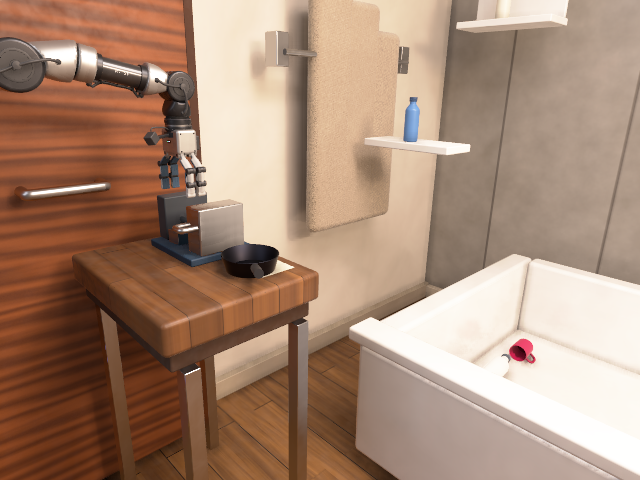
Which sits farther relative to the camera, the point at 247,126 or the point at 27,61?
the point at 247,126

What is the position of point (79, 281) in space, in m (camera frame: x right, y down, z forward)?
(-0.668, 0.115, 1.280)

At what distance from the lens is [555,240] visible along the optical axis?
2.47 meters

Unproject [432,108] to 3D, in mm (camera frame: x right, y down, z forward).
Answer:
(666, -778, 2728)

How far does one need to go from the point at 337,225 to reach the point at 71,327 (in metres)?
1.13

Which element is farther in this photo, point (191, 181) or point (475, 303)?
point (475, 303)

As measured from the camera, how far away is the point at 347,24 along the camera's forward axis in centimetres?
183.9

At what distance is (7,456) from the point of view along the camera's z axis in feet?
4.51

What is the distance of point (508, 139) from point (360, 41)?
3.631ft

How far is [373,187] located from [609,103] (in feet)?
3.84

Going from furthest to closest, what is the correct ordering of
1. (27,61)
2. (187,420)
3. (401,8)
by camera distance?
(401,8) > (187,420) > (27,61)

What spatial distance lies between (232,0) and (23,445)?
5.365 feet

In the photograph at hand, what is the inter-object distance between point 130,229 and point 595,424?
4.620ft

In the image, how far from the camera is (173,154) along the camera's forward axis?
1.13 m

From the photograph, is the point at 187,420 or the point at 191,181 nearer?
the point at 187,420

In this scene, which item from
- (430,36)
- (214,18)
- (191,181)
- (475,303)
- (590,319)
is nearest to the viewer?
(191,181)

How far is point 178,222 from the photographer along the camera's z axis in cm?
136.2

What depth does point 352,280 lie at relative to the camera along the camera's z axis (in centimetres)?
258.6

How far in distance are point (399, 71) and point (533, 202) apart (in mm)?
1038

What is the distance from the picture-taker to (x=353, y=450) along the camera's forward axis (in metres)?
1.78

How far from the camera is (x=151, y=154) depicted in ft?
4.79

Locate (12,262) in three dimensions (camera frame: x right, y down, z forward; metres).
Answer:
(-0.843, 0.062, 1.263)

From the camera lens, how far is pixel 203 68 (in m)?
1.67
